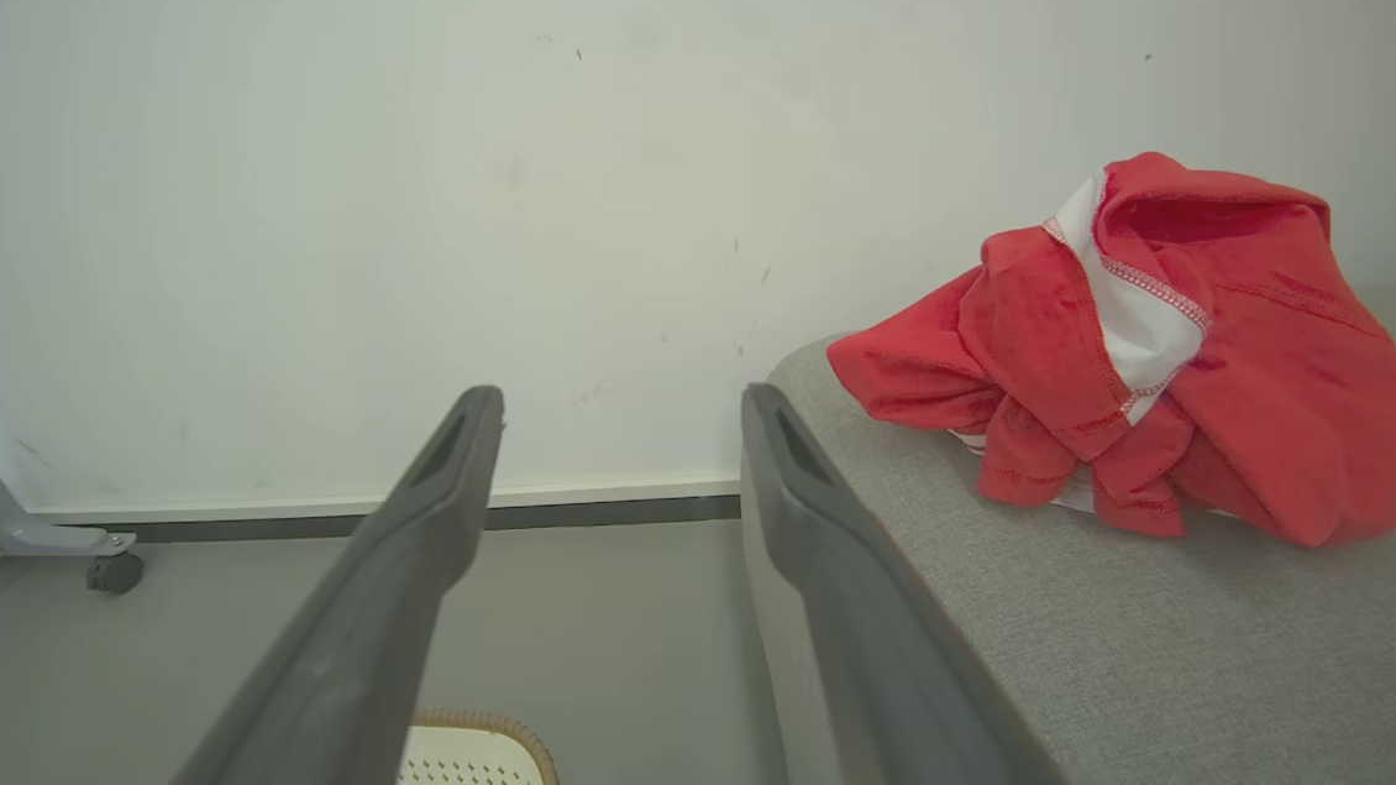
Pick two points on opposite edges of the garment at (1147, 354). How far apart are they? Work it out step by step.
Physical size ≈ 16.4 cm
Opposite edges: (1110, 522), (1188, 169)
Size in pixels = √((1188 − 1110)² + (522 − 169)²) = 362 px
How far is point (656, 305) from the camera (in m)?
0.700
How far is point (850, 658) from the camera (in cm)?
6.8
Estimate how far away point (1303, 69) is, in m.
0.549
